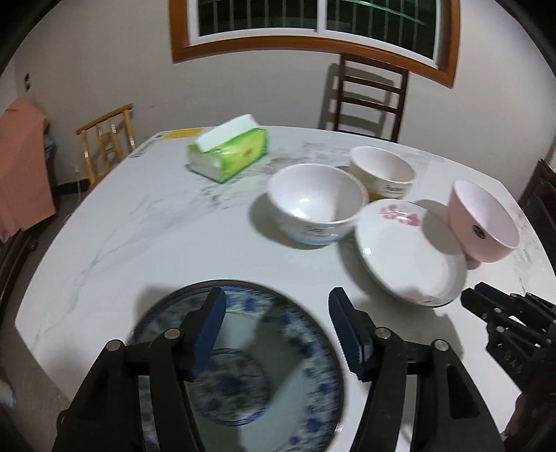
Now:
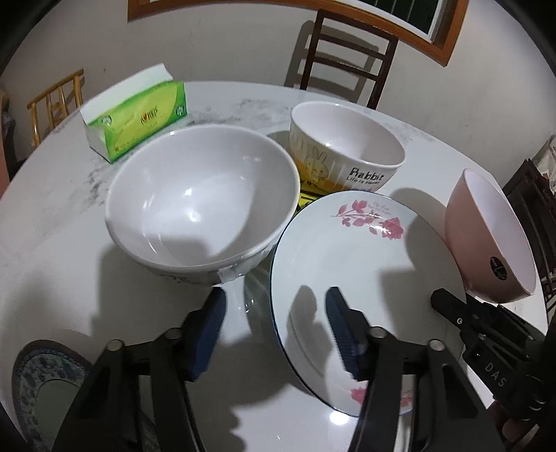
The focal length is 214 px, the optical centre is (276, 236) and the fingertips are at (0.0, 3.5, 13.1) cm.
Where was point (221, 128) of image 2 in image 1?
[319, 166]
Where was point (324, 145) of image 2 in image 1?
[370, 174]
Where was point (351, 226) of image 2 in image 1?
[388, 218]
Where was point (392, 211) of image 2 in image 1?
[412, 209]
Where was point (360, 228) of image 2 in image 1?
[393, 220]
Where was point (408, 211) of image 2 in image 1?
[422, 209]
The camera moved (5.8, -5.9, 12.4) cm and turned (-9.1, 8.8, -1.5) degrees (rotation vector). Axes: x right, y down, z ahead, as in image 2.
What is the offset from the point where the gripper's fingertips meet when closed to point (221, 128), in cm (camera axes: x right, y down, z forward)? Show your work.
Match in image 1: (319, 166)
Lens distortion: too large to triangulate
Depth by eye ≈ 13.9 cm
Right of the camera ≈ -4.0 cm
Down from the camera ≈ -7.9 cm
Offset = (right, down, depth) - fingertips = (-4.0, -7.9, 13.9) - (0.0, 3.5, 13.1) = (-4.0, -11.4, 0.8) cm
Between the fingers? no
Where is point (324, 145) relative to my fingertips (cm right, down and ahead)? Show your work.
Match in image 1: (370, 174)
Lens distortion: too large to triangulate
Depth by eye ≈ 14.3 cm
Right of the camera ≈ 3.4 cm
Down from the camera ≈ -6.6 cm
Offset = (right, down, depth) - fingertips = (3.4, -6.6, 14.3) - (0.0, 3.5, 13.1) = (3.4, -10.1, 1.2) cm
Between the fingers? no
